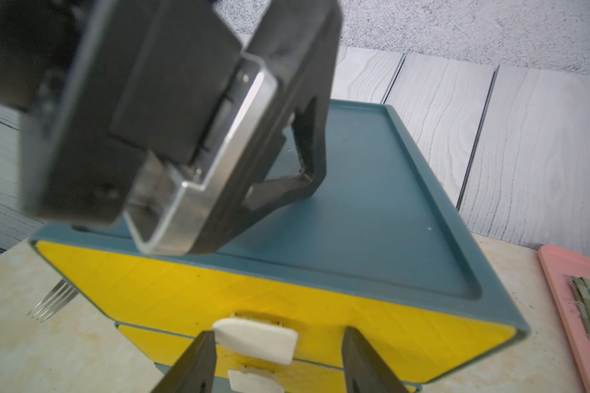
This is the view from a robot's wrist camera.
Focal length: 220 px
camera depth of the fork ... 28.9 cm
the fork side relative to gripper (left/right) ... Left
